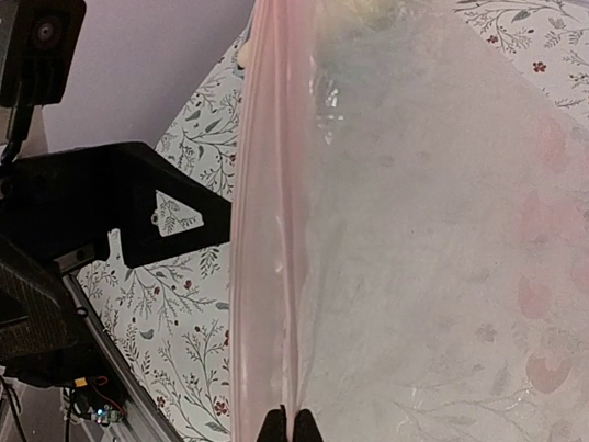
- Give me the depth of the surface at column 342, row 135.
- Around 0.418 m
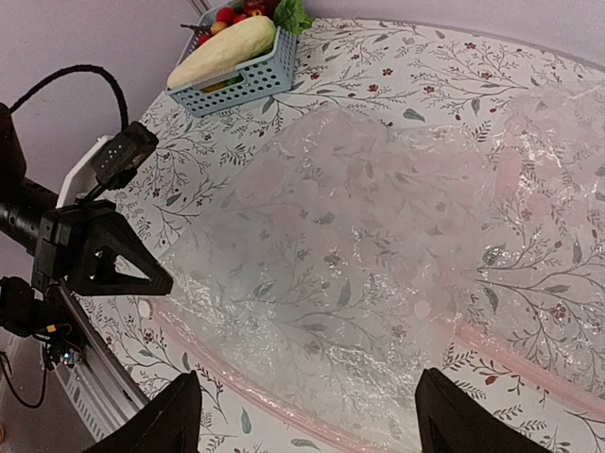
- Give me the depth of the surface at column 181, row 394.
- Around 0.082 m
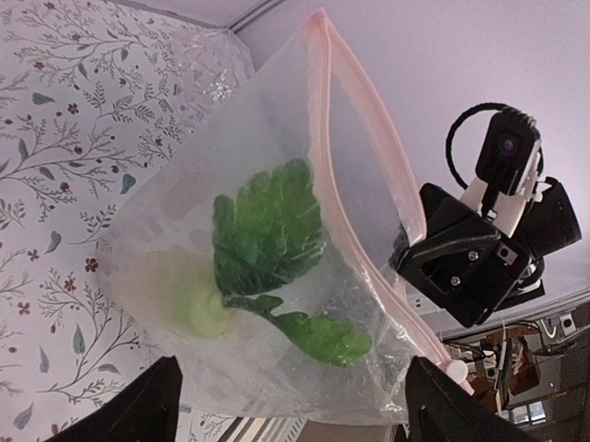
- Give me the depth of the surface at column 447, row 272.
- Around 0.188 m
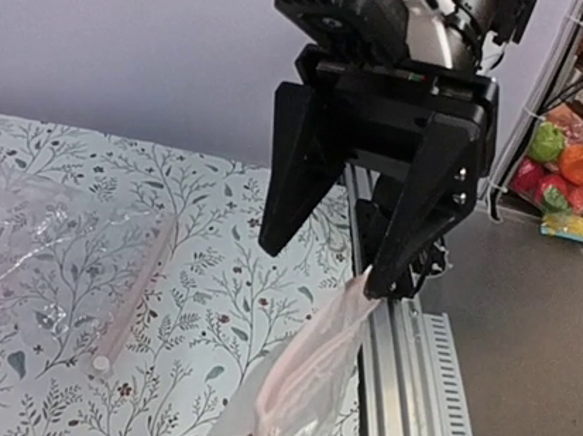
- Give me the depth of the surface at column 284, row 64.
- Around 0.746 m
